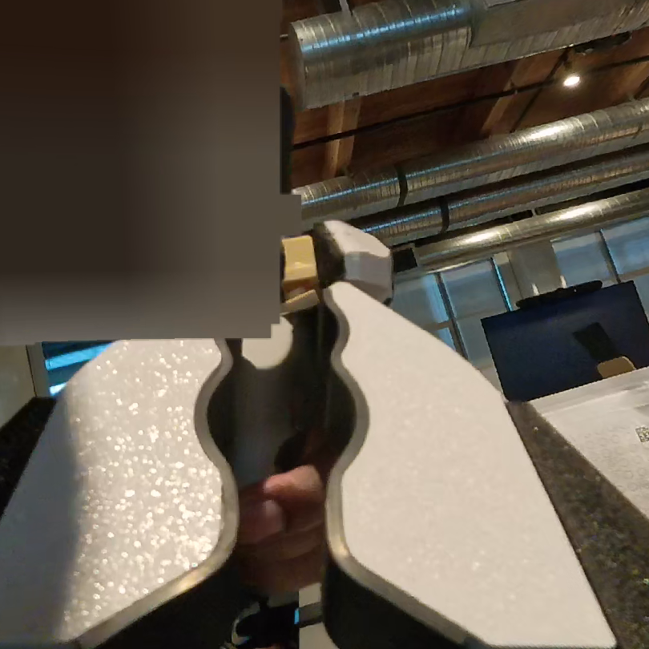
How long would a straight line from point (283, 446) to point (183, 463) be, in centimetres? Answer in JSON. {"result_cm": 12.8}
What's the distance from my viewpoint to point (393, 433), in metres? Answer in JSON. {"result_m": 0.090}
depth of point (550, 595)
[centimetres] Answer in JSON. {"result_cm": 6.9}
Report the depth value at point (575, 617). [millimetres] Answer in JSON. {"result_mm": 67}
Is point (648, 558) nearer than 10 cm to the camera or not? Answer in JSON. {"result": true}
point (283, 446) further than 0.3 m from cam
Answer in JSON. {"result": false}
